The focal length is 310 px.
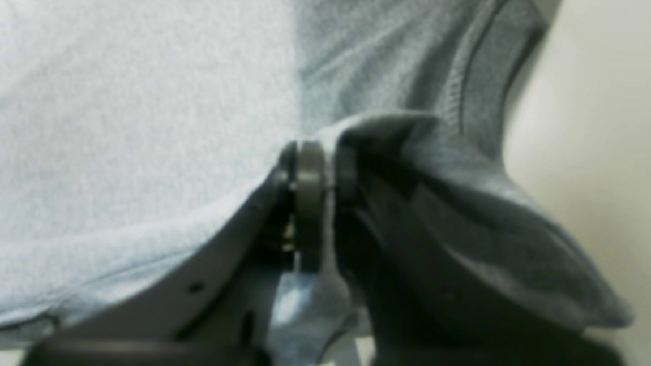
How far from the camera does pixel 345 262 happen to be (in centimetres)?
9.8

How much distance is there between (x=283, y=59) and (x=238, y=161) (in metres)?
0.067

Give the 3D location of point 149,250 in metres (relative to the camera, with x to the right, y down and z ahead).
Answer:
(-0.090, 0.035, 0.157)

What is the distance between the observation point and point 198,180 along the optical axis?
17.8 centimetres

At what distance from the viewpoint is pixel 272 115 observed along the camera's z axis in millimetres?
178

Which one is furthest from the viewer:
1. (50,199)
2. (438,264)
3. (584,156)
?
(50,199)

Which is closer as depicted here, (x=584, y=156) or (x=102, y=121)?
(x=584, y=156)

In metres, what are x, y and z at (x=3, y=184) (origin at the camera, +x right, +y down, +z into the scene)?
(-0.223, 0.001, 0.208)

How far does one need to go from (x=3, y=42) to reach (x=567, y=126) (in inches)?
15.58

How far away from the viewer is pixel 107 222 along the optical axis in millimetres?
184

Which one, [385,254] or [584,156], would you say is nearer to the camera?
[385,254]

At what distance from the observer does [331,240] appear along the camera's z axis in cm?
9.9

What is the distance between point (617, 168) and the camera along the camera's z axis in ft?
0.449

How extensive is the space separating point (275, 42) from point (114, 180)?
0.131 m

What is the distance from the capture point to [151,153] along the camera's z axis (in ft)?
0.618

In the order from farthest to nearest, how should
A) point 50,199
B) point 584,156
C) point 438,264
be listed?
point 50,199, point 584,156, point 438,264

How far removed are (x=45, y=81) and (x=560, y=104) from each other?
0.327 metres

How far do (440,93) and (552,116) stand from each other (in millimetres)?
52

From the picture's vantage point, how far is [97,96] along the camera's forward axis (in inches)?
8.17

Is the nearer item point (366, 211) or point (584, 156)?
point (366, 211)

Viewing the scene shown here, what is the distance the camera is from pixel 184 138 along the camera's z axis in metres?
0.186

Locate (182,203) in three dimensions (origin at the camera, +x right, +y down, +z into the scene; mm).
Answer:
(-82, 12, 176)

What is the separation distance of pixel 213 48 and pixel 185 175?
0.084 meters
